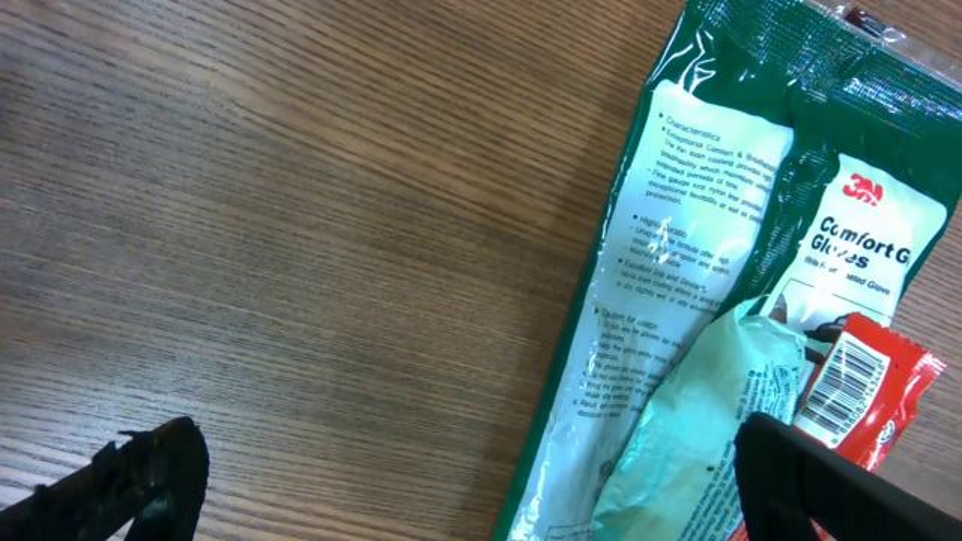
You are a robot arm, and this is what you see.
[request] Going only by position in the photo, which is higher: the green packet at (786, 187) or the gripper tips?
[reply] The green packet at (786, 187)
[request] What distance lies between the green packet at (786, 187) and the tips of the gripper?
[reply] 5.6 in
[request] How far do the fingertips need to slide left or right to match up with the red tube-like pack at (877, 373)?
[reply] Right by 4.7 in
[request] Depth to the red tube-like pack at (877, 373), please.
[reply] 5.7 in
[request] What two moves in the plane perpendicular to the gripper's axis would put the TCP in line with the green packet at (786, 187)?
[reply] Right by 4.2 in, up by 1.0 in
